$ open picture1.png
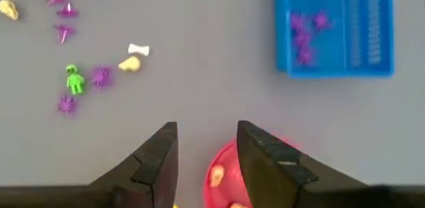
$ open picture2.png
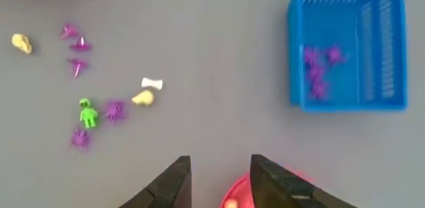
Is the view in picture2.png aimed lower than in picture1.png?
no
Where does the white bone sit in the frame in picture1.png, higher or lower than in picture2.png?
higher
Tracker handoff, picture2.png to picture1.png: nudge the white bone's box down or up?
up
